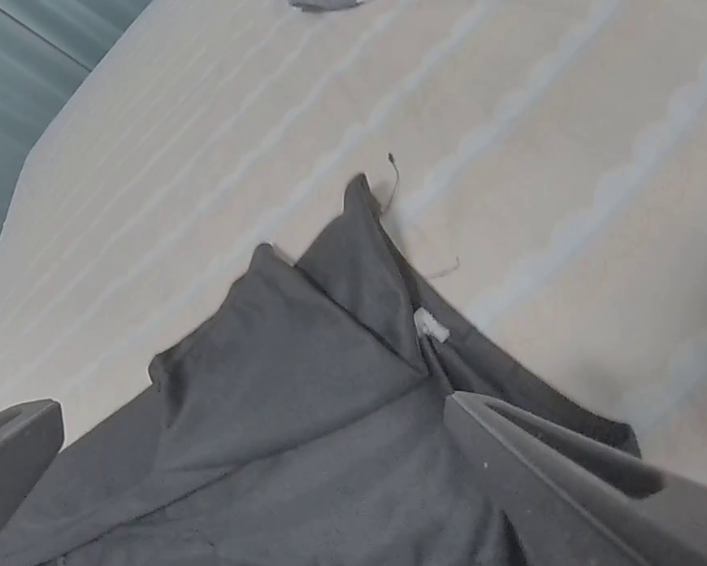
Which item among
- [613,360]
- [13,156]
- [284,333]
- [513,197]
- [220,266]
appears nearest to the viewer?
[613,360]

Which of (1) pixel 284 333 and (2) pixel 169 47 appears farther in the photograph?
(2) pixel 169 47

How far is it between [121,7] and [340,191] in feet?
4.961

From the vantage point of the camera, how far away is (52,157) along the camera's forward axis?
864 millimetres

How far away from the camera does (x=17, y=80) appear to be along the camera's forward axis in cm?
117.6

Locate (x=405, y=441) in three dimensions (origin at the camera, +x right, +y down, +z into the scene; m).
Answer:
(0.024, 0.069, 0.188)

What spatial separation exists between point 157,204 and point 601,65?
41.2 centimetres

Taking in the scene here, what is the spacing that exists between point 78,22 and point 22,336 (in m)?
1.305

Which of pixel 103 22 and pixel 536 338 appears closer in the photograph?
pixel 536 338

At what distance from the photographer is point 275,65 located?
38.1 cm

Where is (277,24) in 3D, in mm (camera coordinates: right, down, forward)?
(-75, -289, 414)

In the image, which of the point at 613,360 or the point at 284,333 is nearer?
the point at 613,360

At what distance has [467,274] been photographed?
0.215m

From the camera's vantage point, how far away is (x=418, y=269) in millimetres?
230

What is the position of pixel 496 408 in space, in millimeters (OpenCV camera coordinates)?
(32, 28, 96)

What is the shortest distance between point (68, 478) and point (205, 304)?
214 mm

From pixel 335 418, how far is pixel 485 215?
12.5 cm

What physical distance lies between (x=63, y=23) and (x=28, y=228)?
97.7cm

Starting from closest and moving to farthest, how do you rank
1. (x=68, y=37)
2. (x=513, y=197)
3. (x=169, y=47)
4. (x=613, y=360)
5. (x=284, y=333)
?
(x=613, y=360), (x=513, y=197), (x=284, y=333), (x=169, y=47), (x=68, y=37)

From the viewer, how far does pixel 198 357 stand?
0.913ft

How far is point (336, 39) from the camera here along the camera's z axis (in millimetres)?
340

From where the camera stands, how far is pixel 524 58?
0.761 feet

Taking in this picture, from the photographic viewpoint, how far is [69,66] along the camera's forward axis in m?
1.236
